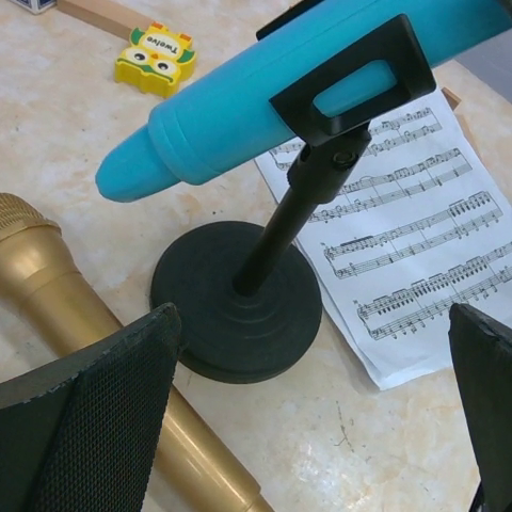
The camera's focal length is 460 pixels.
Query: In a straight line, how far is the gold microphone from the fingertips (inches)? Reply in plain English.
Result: 6.9 inches, roughly.
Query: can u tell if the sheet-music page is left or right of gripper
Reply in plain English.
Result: For the sheet-music page, it's right.
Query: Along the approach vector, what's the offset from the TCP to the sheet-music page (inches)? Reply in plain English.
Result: Approx. 7.0 inches.
